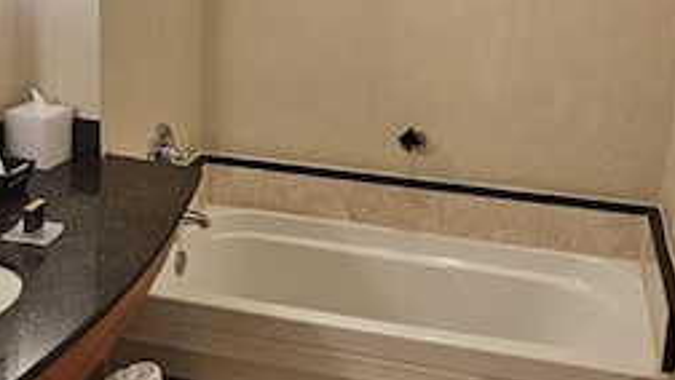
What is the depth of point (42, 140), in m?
2.344
